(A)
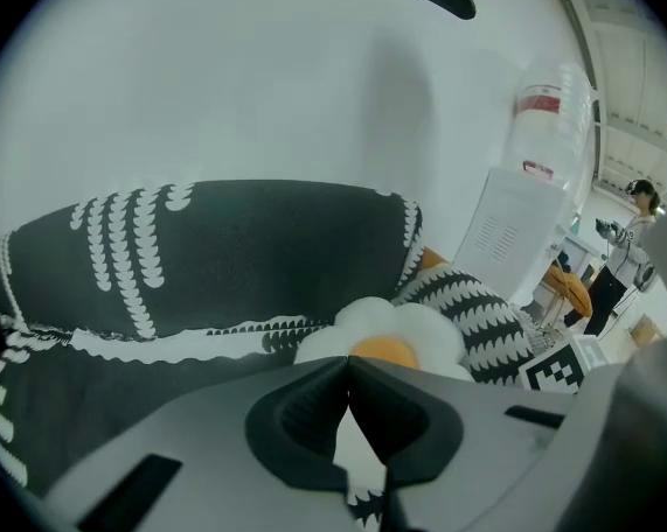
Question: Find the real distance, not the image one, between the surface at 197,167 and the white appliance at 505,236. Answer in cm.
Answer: about 84.7 centimetres

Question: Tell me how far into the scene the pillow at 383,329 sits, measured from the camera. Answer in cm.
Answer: about 31.6 centimetres

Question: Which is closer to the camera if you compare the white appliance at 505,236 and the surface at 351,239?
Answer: the surface at 351,239

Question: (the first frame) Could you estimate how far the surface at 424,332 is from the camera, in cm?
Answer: about 28.4 centimetres

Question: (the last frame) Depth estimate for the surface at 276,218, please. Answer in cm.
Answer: about 30.1 centimetres

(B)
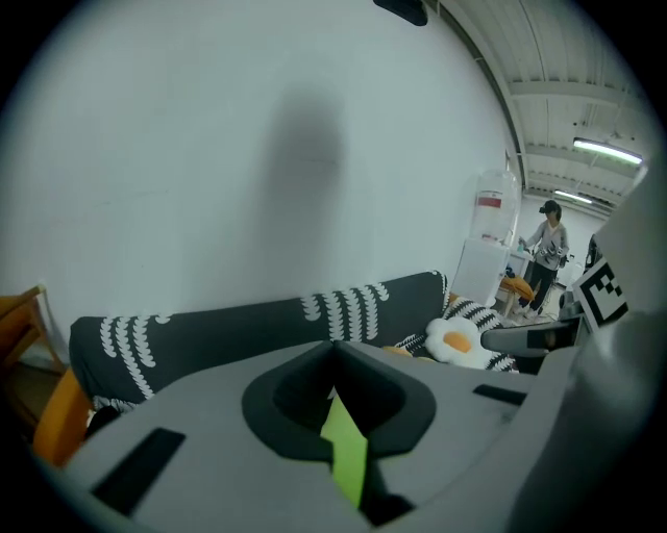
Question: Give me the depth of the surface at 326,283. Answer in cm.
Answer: about 48.0 centimetres

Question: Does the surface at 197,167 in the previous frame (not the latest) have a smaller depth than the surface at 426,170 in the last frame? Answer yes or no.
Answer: yes

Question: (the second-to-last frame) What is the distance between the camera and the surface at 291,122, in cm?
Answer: about 27.5 centimetres

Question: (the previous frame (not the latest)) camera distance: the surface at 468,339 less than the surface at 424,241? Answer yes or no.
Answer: yes

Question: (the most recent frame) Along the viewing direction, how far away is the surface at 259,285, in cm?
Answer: about 38.9 centimetres

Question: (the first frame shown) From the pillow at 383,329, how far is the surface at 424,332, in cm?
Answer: about 7.6 centimetres

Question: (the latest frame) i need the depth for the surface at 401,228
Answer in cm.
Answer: about 56.0 centimetres

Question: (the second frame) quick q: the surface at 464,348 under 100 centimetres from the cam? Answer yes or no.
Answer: yes

